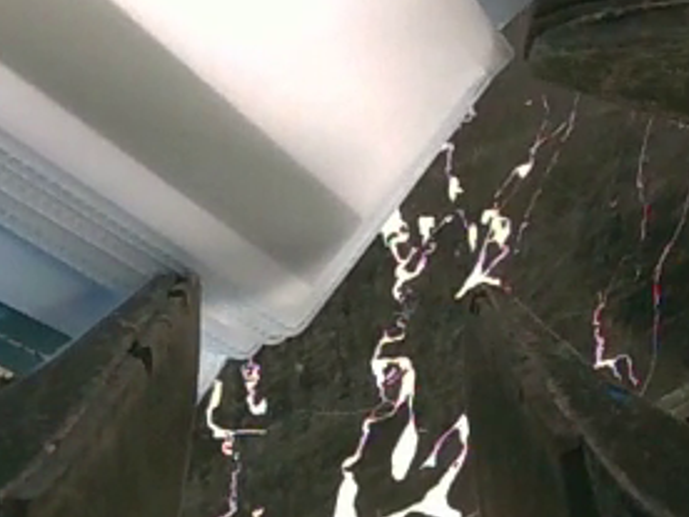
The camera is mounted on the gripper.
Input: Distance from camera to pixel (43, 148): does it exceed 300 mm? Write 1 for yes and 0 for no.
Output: 0
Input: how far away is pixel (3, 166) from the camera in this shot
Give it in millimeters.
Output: about 121 mm
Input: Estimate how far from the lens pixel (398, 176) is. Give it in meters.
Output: about 0.16 m
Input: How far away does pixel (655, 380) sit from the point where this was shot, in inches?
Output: about 11 in
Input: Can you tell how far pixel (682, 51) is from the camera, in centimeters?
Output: about 14 cm
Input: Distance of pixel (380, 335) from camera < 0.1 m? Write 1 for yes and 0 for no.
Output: 0
